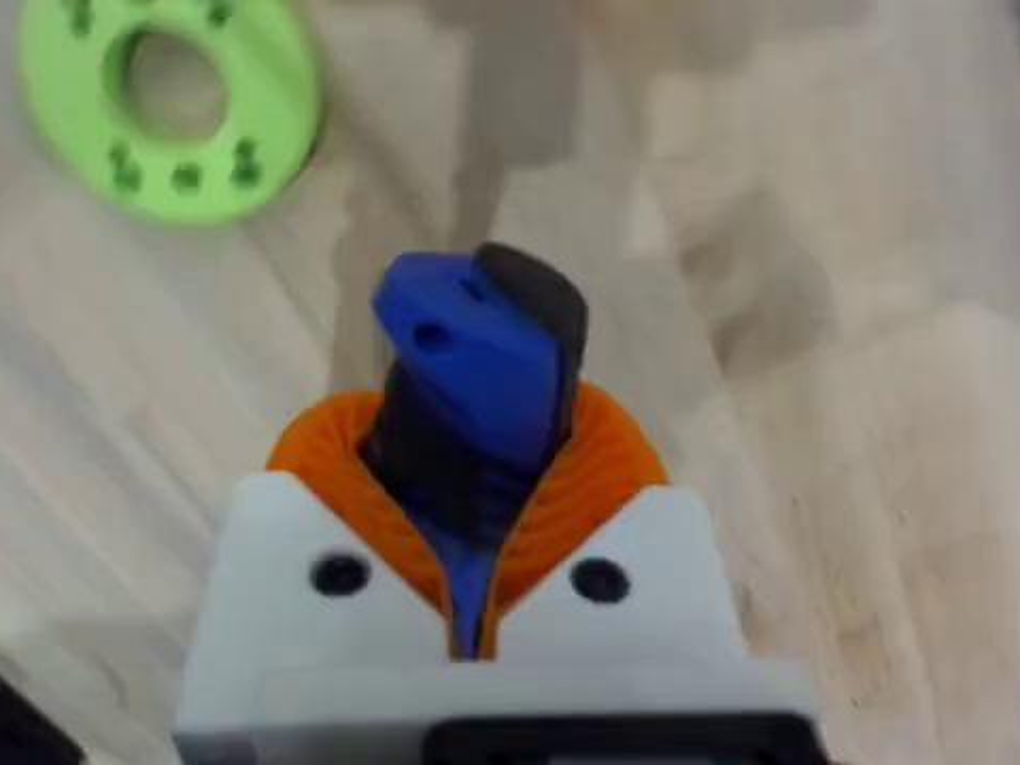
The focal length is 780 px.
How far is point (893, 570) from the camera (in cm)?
40.8
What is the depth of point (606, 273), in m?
0.310
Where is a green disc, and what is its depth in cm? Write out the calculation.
Pixel: (188, 181)
Edges: (32, 111), (319, 111)
Apparent span = 319 - 32 = 287 px
Physical span ~ 8.8 cm
Distance from the camera = focal length * physical span / apparent span = 780 * 8.8 / 287 = 23.9 cm
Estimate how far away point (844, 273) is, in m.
0.330
